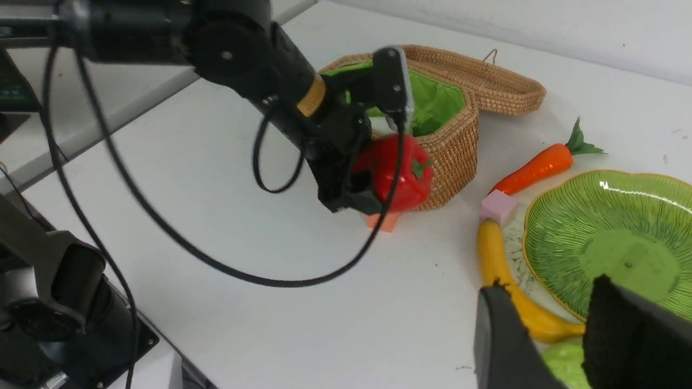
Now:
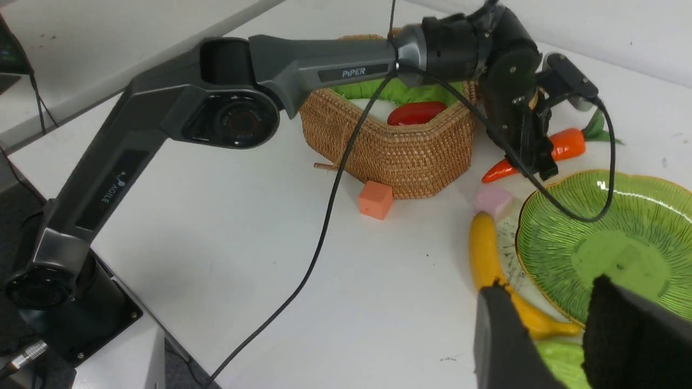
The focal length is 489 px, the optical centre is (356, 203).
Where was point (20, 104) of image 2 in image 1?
[30, 141]
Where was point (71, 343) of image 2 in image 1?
[90, 373]
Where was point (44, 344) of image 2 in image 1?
[64, 376]
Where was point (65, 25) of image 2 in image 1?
[70, 63]
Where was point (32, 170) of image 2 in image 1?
[45, 205]
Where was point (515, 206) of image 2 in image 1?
[520, 211]
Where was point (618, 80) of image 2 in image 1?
[614, 81]
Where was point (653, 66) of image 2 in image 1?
[647, 66]
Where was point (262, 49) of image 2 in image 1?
moved
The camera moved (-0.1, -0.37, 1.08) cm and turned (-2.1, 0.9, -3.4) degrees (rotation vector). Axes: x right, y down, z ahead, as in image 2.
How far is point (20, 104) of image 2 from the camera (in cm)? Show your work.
In image 1: (30, 141)
Lens distortion: small
Corrected for the turn = (30, 141) rotated by (2.1, -0.9, 3.4) degrees = (22, 102)
Shift in x = 22 - 20 = 2 px, too small to triangulate
Estimated depth ≈ 101.9 cm
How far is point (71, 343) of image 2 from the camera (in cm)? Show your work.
In image 1: (90, 373)
Lens distortion: small
Corrected for the turn = (90, 373) rotated by (2.1, -0.9, 3.4) degrees = (74, 338)
Shift in y = 338 - 343 = -5 px, too small to triangulate
Estimated depth ≈ 55.2 cm
